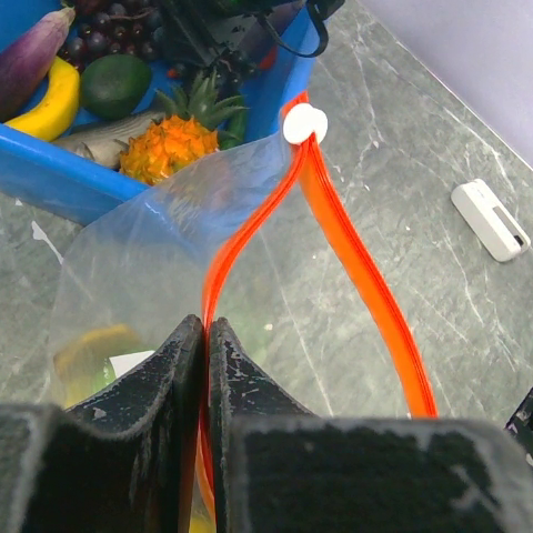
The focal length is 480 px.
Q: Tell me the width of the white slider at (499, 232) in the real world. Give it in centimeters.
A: Close to 4.6 centimeters.
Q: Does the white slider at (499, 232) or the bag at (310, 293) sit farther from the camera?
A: the white slider
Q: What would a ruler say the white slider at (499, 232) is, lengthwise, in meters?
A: Approximately 0.103 meters.
